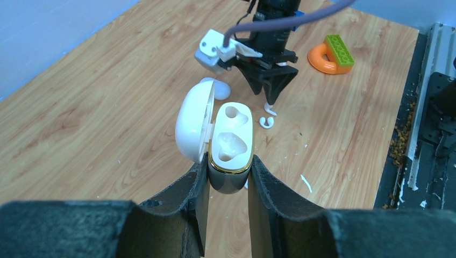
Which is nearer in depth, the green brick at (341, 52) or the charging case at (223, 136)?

charging case

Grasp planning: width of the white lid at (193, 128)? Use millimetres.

16

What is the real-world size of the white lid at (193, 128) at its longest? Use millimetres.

38

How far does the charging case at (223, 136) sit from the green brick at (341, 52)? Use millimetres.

496

